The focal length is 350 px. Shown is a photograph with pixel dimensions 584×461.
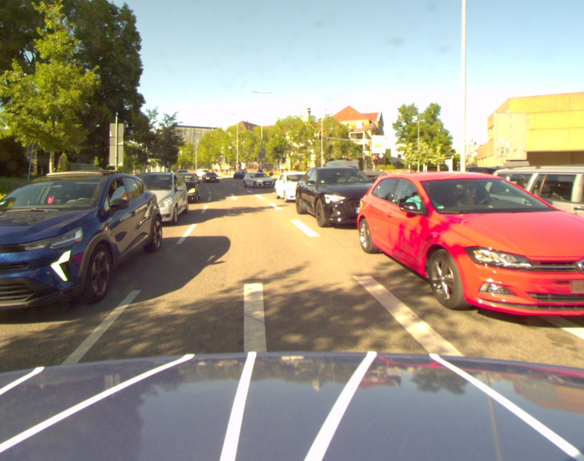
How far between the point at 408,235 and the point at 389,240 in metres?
0.64

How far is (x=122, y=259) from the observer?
4.93m

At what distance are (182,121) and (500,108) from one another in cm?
3108

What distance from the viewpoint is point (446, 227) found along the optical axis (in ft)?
14.0

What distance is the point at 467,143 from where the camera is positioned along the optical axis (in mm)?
14768

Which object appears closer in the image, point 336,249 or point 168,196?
point 336,249

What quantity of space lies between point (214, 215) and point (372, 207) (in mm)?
8299

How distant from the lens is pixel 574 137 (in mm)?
30670

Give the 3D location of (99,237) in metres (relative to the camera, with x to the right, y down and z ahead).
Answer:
(-2.38, 0.09, 4.17)

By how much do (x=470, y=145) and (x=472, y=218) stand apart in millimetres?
10802

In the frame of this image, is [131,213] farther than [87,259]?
Yes

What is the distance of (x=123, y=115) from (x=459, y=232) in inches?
1340

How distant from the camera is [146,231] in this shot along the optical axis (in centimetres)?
607

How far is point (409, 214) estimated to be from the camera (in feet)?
17.6

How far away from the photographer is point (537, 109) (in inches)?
1224

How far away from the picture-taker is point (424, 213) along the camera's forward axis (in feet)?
17.7

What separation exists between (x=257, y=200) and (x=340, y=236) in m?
11.5

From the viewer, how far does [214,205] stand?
16.9m

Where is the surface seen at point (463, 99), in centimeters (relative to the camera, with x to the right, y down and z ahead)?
(677, -532, 1444)

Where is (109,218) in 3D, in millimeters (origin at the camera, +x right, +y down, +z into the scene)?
(-2469, -149, 4541)

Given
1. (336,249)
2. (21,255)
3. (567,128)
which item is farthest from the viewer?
(567,128)

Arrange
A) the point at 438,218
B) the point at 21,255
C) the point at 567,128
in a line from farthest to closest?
the point at 567,128 → the point at 438,218 → the point at 21,255

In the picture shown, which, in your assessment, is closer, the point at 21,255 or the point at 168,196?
the point at 21,255
